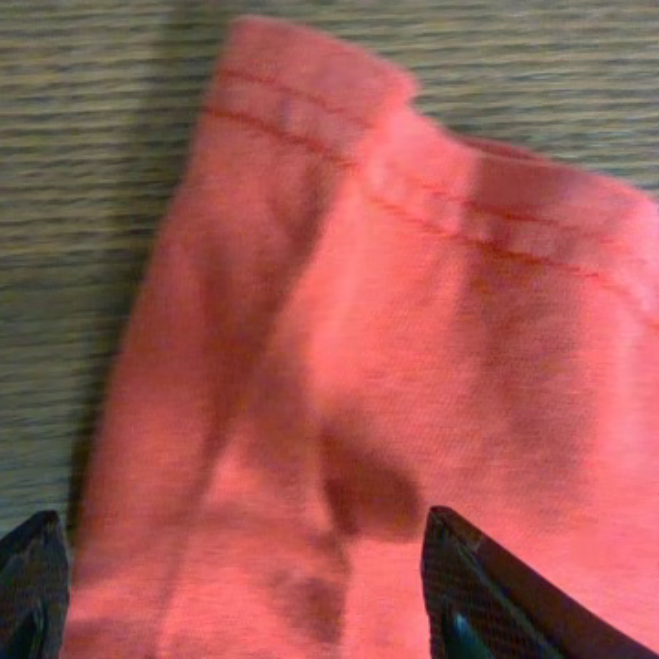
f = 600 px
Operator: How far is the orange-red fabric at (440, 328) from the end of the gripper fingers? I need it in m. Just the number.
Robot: 0.051
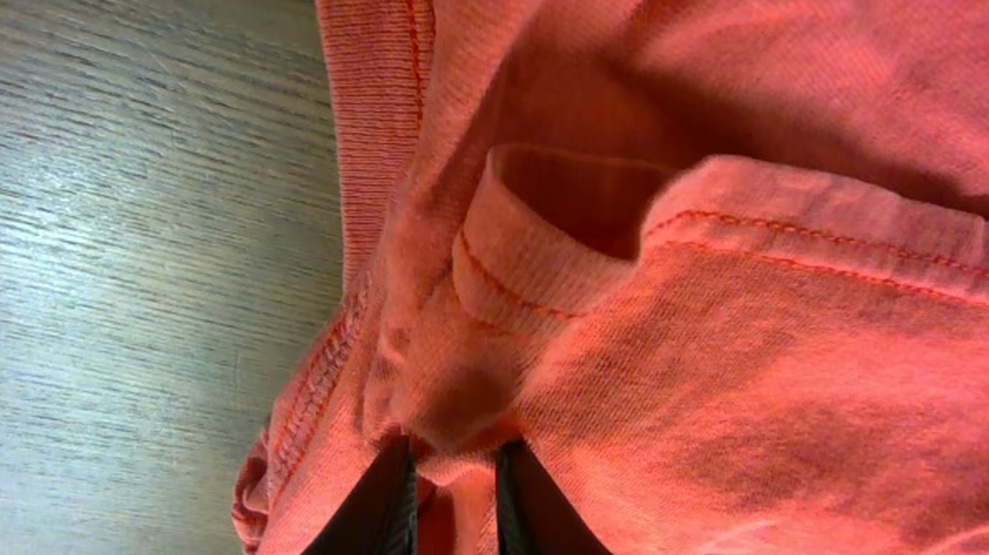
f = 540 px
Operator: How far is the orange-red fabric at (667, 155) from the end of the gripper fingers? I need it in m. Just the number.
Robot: 0.066
